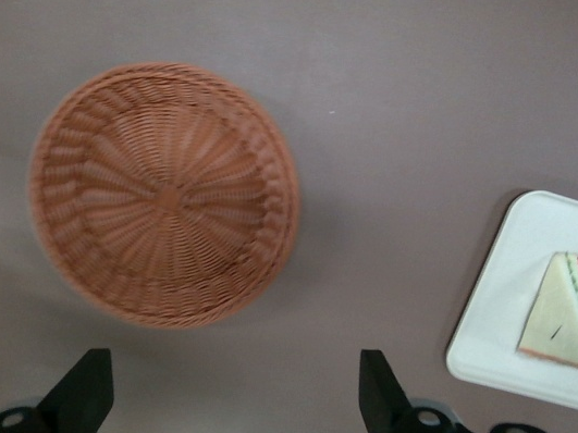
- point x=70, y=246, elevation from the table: 35mm
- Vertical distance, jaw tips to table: 356mm
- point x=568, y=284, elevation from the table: 33mm
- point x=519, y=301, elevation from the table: 0mm
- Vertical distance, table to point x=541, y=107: 0mm
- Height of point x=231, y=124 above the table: 15mm
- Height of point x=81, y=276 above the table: 45mm
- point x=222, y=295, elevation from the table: 42mm
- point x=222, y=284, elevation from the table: 29mm
